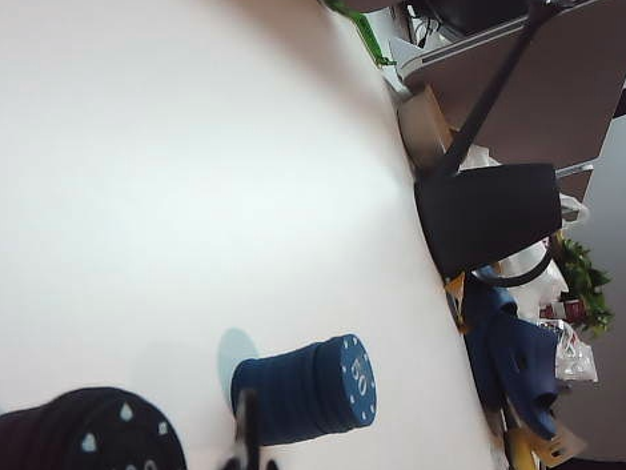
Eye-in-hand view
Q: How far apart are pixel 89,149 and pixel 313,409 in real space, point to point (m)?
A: 0.134 m.
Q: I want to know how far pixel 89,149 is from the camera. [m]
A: 0.222 m.
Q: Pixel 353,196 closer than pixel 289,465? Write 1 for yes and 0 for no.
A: 0
